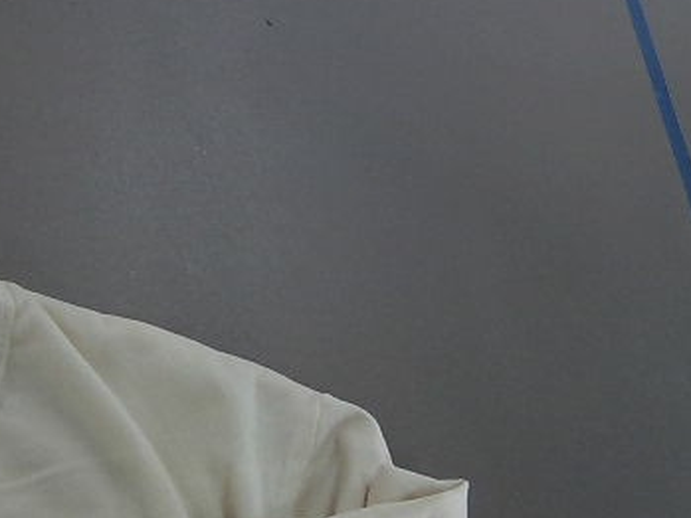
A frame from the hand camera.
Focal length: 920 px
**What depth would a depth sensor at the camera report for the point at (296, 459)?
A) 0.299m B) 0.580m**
A

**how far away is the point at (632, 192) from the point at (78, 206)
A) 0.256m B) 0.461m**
A

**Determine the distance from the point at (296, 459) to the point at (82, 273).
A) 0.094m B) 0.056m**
A

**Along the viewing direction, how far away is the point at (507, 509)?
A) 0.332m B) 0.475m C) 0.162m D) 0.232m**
A

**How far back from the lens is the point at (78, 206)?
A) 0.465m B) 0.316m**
B

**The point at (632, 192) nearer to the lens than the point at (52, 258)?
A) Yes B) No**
B

